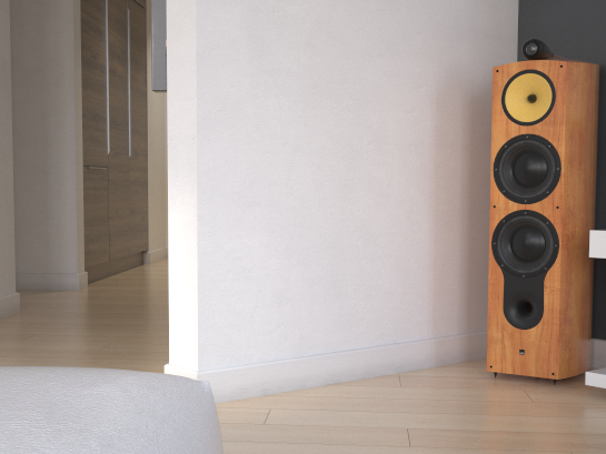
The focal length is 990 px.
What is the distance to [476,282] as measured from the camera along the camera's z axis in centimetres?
360

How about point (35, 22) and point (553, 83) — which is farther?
point (35, 22)

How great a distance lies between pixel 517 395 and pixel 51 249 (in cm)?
362

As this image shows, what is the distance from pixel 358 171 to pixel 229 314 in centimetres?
67

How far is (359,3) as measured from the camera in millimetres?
3168

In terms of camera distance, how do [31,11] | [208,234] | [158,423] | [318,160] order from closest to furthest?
[158,423], [208,234], [318,160], [31,11]

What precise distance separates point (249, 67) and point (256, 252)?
543 mm

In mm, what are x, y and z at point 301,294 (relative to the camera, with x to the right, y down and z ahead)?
(-4, 210, 3052)

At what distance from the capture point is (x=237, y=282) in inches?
114

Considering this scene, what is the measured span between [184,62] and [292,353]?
0.94 meters

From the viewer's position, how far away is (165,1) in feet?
9.58

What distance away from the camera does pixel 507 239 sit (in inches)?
126

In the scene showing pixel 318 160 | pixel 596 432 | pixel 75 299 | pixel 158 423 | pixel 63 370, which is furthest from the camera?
pixel 75 299

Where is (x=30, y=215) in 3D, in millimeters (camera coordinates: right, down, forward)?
(-1644, -68, 5876)

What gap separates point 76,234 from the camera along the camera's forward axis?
586cm

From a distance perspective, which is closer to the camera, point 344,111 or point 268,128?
point 268,128

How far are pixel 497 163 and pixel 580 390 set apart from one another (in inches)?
29.7

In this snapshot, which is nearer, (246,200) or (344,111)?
(246,200)

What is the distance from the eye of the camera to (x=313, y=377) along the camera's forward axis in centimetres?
307

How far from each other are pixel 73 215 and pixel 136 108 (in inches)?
69.1

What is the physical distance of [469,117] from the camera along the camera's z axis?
354cm

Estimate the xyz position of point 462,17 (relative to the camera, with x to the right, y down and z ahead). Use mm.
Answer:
(547, -725, 3491)

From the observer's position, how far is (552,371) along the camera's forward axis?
3119 millimetres
